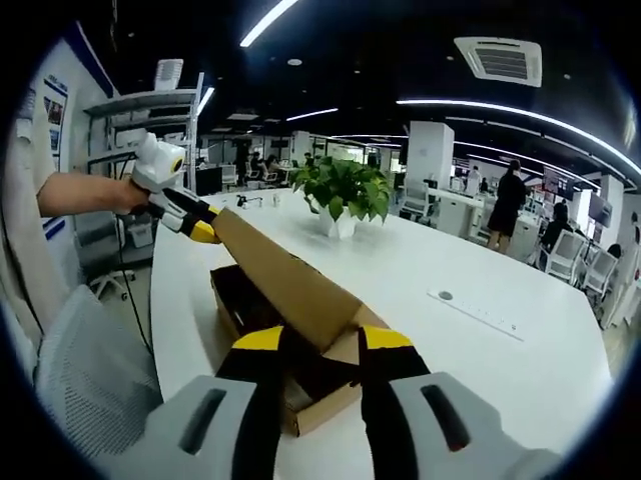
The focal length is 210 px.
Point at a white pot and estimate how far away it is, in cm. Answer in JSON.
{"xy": [342, 229], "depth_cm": 77.0}
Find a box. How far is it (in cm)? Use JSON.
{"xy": [305, 307], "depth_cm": 12.4}
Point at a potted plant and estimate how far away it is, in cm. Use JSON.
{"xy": [346, 190], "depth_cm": 67.3}
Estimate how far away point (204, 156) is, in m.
5.174
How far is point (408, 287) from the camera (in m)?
0.490
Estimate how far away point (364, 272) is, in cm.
55.4
